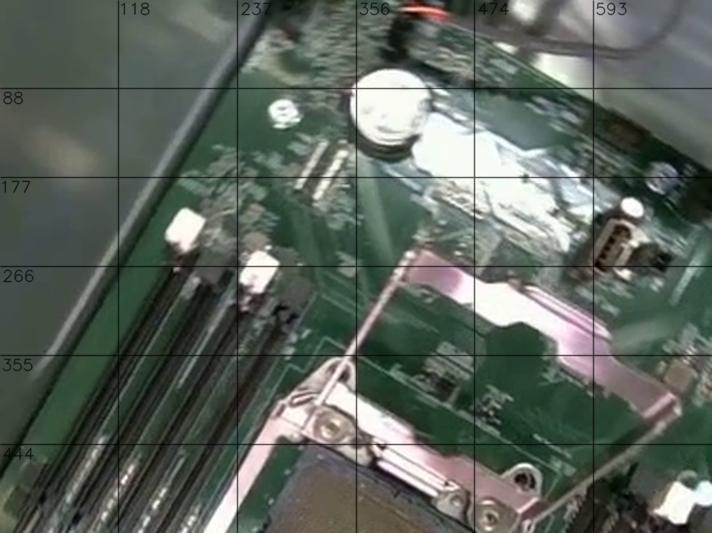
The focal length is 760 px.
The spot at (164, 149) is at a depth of 192 millimeters.
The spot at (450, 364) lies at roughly 197 millimeters from the camera.
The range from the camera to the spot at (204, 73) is 191 millimeters.
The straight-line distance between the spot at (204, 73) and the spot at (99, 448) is 99 millimeters.
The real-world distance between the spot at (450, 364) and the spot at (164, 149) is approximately 92 millimeters.
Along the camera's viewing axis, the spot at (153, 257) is 196 millimeters out.
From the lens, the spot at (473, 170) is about 203 millimeters away.
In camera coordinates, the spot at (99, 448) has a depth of 189 millimeters.
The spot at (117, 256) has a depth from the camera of 192 millimeters.
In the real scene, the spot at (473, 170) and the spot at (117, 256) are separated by 95 millimeters, point to point.
